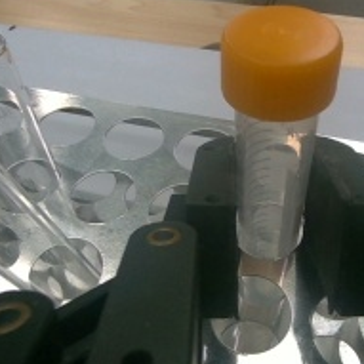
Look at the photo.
Q1. Tell me the distance between the orange screw cap @ (281,69) and the point at (351,90). A rough figure will do.
A1. 21 cm

Q2. Please tell me the depth of the point at (75,254) as seen from the camera. A rough figure will do.
A2. Roughly 11 cm.

Q3. I want the depth gap: how far behind the point at (351,90) is the point at (20,52)? A rough figure will do.
A3. It's 5 cm farther away.

Q4. distance camera the orange screw cap @ (281,69)
A rough figure will do.
A4. Approximately 6 cm.

Q5. How distant is the point at (195,96) from the point at (141,252)? A rough figure will do.
A5. I'd say 19 cm.

Q6. Give the depth of the point at (258,40) relative to the camera. A rough figure will do.
A6. The camera is 6 cm from the point at (258,40).

